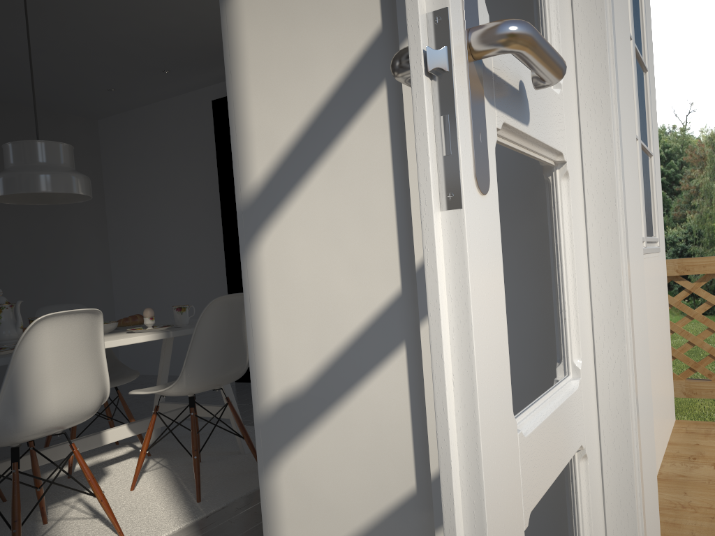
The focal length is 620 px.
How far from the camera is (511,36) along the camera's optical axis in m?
0.58

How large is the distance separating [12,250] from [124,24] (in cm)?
248

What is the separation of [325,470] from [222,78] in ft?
14.8

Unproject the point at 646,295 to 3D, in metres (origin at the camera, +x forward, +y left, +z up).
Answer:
(2.94, -1.37, -0.02)

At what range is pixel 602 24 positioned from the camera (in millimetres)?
1002

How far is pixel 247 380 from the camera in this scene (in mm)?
5156

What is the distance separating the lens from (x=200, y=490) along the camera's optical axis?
2414 mm

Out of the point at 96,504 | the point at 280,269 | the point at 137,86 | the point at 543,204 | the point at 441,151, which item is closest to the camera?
the point at 441,151

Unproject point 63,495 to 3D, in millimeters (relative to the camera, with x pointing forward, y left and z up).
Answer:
(2598, 1236, -856)

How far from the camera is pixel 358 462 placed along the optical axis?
1.44 m

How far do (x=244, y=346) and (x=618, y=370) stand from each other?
186cm

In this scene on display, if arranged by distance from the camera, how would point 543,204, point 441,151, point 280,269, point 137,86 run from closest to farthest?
1. point 441,151
2. point 543,204
3. point 280,269
4. point 137,86

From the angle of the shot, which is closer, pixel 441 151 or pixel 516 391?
pixel 441 151

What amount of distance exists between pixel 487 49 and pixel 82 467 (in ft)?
6.54

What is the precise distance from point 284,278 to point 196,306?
172 inches

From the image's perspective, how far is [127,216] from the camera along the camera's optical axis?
6.09 meters

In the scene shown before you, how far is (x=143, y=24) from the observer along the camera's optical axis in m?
4.04

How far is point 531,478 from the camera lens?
710mm

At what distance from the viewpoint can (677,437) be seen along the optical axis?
3512 mm

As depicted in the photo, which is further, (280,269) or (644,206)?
(644,206)

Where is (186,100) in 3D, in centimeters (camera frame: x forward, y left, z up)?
(557, 154, 172)

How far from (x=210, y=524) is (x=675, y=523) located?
1.78m

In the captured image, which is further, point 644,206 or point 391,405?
point 644,206
